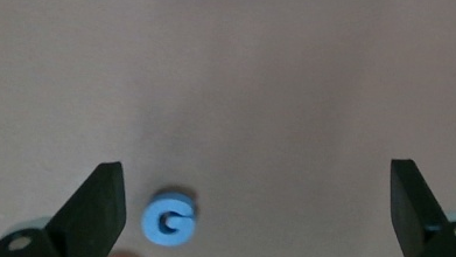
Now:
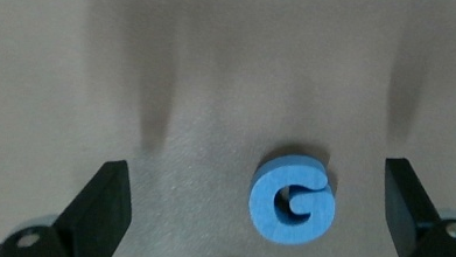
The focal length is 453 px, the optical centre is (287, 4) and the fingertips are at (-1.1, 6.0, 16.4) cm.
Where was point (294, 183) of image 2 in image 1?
[171, 210]
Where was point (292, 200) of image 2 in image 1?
[169, 219]
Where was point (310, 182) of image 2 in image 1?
[181, 211]
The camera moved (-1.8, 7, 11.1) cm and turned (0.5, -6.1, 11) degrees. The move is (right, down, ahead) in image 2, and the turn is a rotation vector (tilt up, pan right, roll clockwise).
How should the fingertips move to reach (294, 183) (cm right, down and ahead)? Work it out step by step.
In image 1: (171, 210)
Lens distortion: small
Corrected for the turn = (171, 210) rotated by (-0.5, 6.1, -11) degrees = (261, 225)
Shift in y = 225 - 183 = 42 px
Pixels from centre = 225 - 4 = 221 px
Depth = (focal length * move down - pixels from centre * move ahead) / shift = (453 * 7 - 221 * 11.1) / 42 = (3171 - 2453.1) / 42 = 717.9 / 42 = 17.1 cm
Right of the camera = (x - centre x) * depth / focal length = (294 - 287) * 17.1 / 453 = 0.3 cm
Down from the camera = (y - centre y) * depth / focal length = (183 - 4) * 17.1 / 453 = 6.8 cm
From the fingertips = (right, down, depth) - fingertips = (0.3, 6.8, 17.1) - (-1.1, 6.0, 16.4) = (1.4, 0.8, 0.7) cm
Between the fingers? maybe
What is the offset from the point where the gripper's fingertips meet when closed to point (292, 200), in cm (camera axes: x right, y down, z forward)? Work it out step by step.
In image 1: (169, 219)
Lens distortion: small, but the point shifts too little to triangulate reliably
Depth ~ 16.4 cm
Right of the camera = (x - centre x) * depth / focal length = (292 - 287) * 16.4 / 453 = 0.2 cm
Down from the camera = (y - centre y) * depth / focal length = (200 - 4) * 16.4 / 453 = 7.1 cm
From the fingertips = (right, down, depth) - fingertips = (0.2, 7.1, 16.4) - (-1.1, 6.0, 16.4) = (1.3, 1.1, 0.0) cm
Between the fingers? maybe
